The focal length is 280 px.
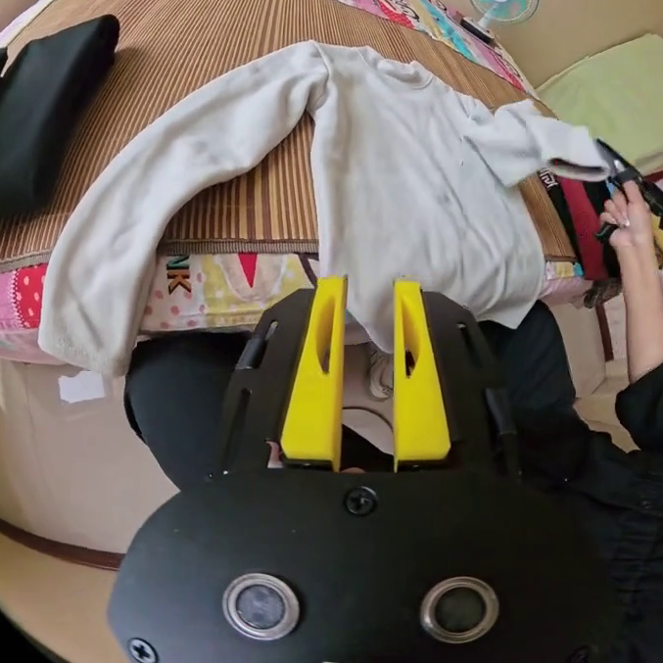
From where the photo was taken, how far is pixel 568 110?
3.597ft

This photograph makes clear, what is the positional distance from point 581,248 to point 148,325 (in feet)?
3.031

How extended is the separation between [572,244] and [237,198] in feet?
2.660

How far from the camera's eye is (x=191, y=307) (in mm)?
266

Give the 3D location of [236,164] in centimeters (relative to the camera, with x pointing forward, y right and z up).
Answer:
(26.2, -11.2, 17.9)

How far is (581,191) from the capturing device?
1.576 feet

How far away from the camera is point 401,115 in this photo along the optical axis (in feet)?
1.192

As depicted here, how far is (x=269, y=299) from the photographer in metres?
0.291

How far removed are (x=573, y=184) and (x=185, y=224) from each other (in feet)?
2.933

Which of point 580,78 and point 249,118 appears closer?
point 249,118

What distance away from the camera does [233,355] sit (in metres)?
0.302

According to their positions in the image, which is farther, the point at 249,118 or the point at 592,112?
the point at 592,112

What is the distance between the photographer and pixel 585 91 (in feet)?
2.978

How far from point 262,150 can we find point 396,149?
0.673 feet

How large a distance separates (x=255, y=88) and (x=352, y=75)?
0.621 ft

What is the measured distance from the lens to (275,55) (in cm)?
27.8

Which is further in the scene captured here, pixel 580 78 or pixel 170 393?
pixel 580 78

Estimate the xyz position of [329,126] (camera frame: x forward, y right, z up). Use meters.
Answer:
(0.302, -0.012, 0.268)

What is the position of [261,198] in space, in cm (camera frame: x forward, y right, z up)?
(28.2, -8.2, 14.5)

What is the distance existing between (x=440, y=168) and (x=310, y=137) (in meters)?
0.216

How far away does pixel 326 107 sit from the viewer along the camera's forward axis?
30.8 cm
